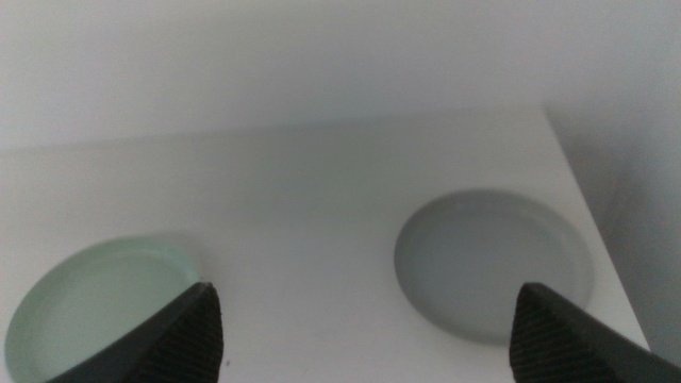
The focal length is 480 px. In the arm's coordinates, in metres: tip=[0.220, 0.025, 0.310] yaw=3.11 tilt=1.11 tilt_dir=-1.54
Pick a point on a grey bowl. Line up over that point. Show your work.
Grey bowl: pixel (495, 264)
Going straight down, the gripper lands: below the picture
Offset right in the picture ≈ 0.109 m
Offset up in the picture ≈ 0.216 m
Picture right, in the arm's axes = (cos(yaw), sin(yaw)) = (cos(3.11), sin(3.11)) = (-1.000, 0.032)
Picture up, in the arm's axes = (-sin(yaw), cos(yaw)) = (-0.032, -1.000)
Move = offset right × picture right + offset up × picture up = 0.109 × (-1.000, 0.032) + 0.216 × (-0.032, -1.000) = (-0.116, -0.213) m
Target = tip + move = (0.220, 0.025) + (-0.116, -0.213) = (0.104, -0.188) m
Length of the move = √((-0.116)² + (-0.213)²) = 0.243 m
Lined up to begin with (within 0.02 m)? 0.243 ≥ 0.02, so no
